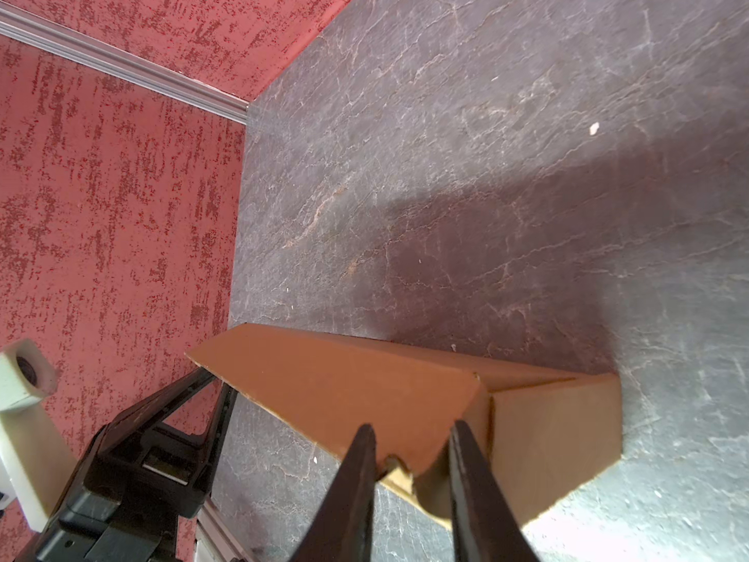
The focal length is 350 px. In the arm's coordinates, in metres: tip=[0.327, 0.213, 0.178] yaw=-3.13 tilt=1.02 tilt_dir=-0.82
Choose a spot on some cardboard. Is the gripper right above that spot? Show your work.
Cardboard: at (543, 417)
Going straight down, the gripper lands at: (409, 440)
Gap right in the picture ≈ 0.009 m
Gap up in the picture ≈ -0.002 m
Picture right, in the arm's axes = (cos(yaw), sin(yaw)) = (cos(-3.13), sin(-3.13)) = (-1.000, -0.012)
Picture up, in the arm's axes = (-sin(yaw), cos(yaw)) = (0.012, -1.000)
Move = gap right × picture right + gap up × picture up = 0.009 × (-1.000, -0.012) + (-0.002) × (0.012, -1.000) = (-0.009, 0.002) m
Goal = tip + move = (0.327, 0.213) + (-0.009, 0.002) = (0.318, 0.215) m
Distance to move = √((-0.009)² + 0.002²) = 0.009 m
Lined up (within 0.02 m)? 0.009 < 0.02, so yes
